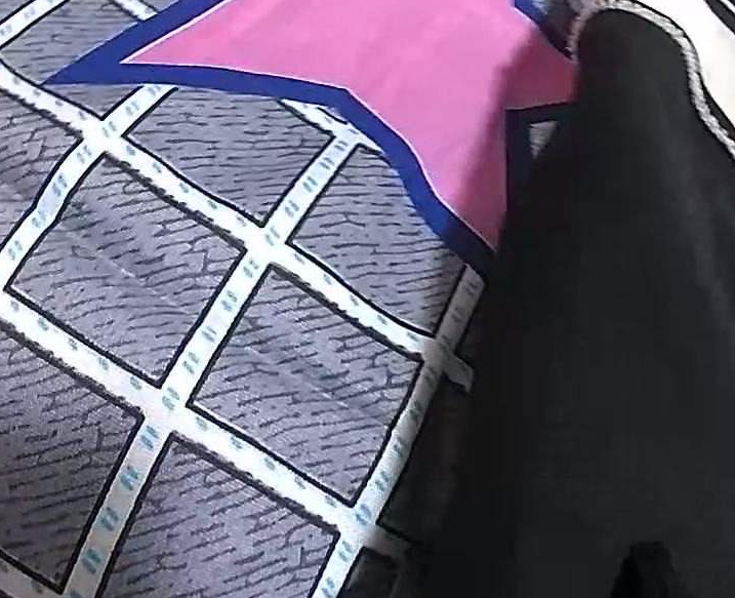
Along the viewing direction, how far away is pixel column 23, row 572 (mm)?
84
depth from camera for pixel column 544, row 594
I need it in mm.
93
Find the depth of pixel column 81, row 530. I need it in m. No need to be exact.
0.09
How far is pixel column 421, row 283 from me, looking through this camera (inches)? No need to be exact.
5
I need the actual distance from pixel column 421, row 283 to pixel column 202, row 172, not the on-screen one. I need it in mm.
52
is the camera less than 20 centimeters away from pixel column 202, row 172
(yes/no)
yes
